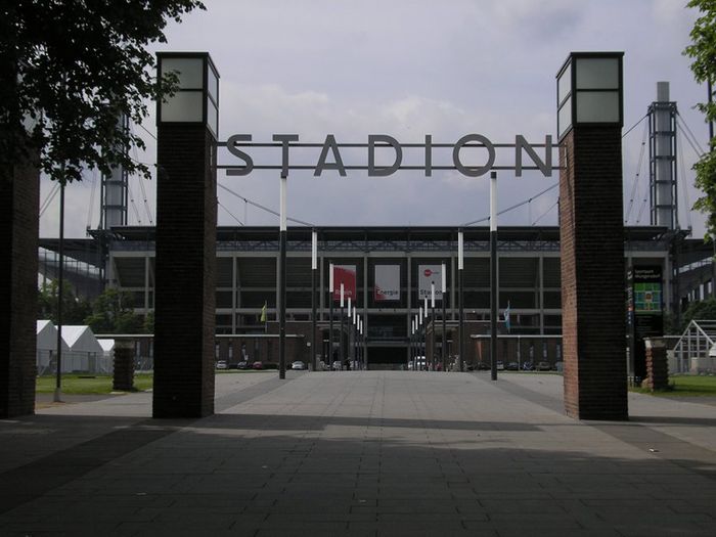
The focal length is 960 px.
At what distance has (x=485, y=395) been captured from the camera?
2803 cm

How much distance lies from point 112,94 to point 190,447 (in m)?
5.34

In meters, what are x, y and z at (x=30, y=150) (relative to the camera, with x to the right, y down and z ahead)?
(-6.53, -2.34, 19.09)

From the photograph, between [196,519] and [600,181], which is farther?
[600,181]

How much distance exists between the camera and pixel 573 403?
19000mm

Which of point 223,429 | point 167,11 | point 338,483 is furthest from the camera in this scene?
point 223,429

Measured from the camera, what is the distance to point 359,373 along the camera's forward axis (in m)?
47.1

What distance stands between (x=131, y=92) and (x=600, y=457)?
338 inches

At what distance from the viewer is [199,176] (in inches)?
742

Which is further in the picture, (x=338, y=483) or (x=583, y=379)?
(x=583, y=379)

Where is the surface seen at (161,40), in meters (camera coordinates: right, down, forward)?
(-2.86, -3.32, 13.93)

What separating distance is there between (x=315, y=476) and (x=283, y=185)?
106 feet

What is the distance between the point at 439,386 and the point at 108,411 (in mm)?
15125

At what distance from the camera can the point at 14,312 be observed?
60.9 feet

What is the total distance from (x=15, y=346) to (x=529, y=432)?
9898 mm

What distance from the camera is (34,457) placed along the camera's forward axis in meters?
12.7

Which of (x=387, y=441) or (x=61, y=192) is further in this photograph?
(x=61, y=192)

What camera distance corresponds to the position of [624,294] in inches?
720

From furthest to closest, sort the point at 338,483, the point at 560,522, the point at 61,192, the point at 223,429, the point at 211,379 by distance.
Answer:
1. the point at 61,192
2. the point at 211,379
3. the point at 223,429
4. the point at 338,483
5. the point at 560,522

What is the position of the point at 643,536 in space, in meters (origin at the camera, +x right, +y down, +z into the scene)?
(2.28, 2.14, 7.64)

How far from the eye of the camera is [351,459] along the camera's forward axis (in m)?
12.4

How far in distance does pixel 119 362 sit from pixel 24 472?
21169 mm

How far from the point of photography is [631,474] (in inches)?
441
